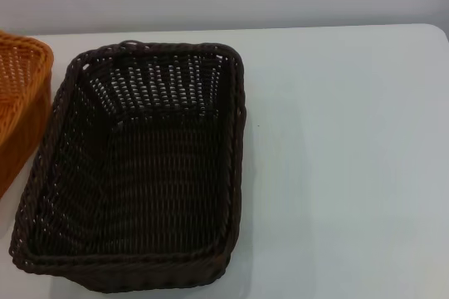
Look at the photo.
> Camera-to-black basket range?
From the look of it, the black basket is 58.2 cm from the camera.
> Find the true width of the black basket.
From the image, the width of the black basket is estimated at 20.0 cm.
